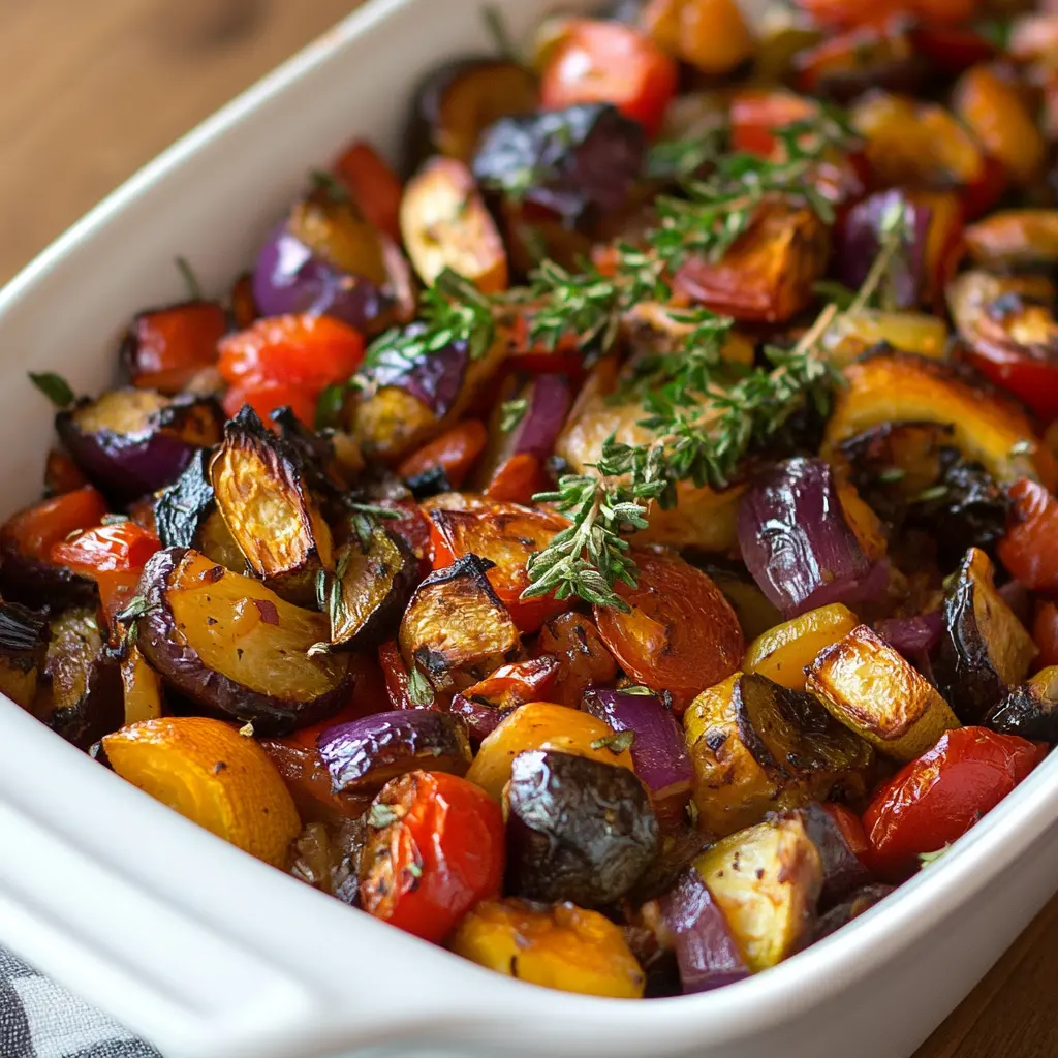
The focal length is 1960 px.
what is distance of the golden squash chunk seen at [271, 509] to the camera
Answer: 35.5 cm
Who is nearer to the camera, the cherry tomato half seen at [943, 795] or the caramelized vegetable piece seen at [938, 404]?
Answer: the cherry tomato half
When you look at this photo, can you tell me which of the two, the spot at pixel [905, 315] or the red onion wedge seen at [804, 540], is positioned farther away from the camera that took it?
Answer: the spot at pixel [905, 315]
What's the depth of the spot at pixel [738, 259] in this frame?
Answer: 41.9 cm
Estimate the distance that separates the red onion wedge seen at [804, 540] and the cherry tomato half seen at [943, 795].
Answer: 5.4 cm
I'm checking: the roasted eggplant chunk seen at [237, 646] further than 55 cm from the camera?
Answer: no
